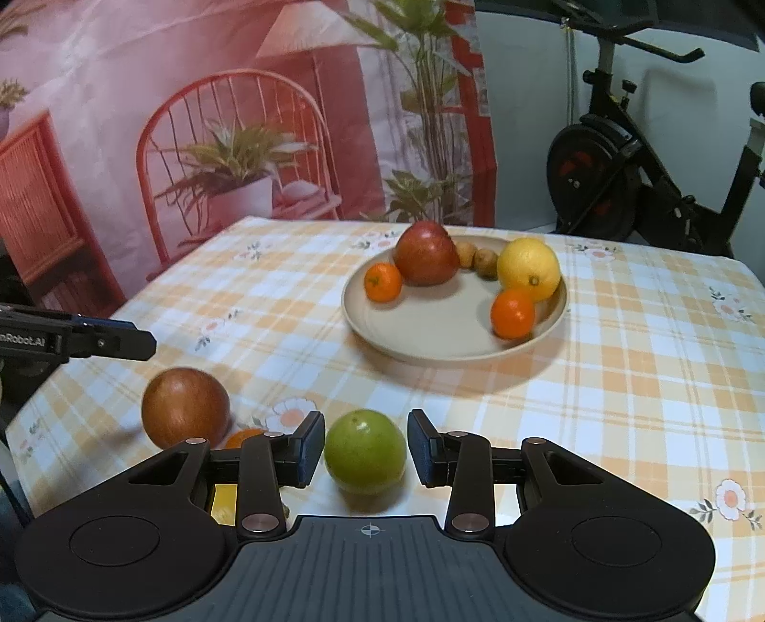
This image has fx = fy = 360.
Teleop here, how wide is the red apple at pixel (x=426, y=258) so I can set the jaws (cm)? 5.5
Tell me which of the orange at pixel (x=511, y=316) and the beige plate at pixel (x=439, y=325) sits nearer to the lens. orange
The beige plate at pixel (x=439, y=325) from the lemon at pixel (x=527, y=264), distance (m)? 0.089
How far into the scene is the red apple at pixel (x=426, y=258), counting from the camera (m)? 0.303
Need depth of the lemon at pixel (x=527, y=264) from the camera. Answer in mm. 259
